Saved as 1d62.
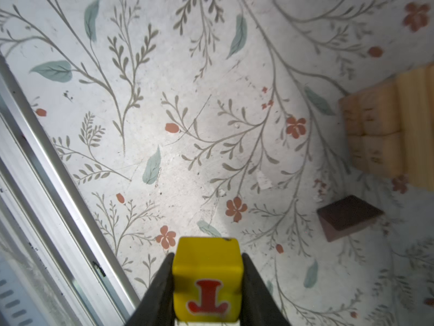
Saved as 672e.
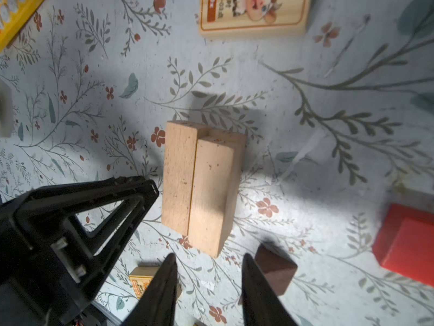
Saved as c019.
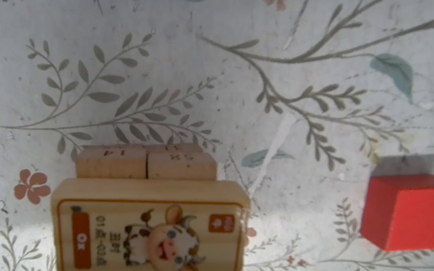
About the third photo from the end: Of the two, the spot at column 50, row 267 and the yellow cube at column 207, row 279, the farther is the spot at column 50, row 267.
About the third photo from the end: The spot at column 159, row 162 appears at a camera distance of 0.143 meters.
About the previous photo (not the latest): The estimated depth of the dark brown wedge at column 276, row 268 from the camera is 0.128 meters.
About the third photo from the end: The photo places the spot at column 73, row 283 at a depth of 0.168 meters.
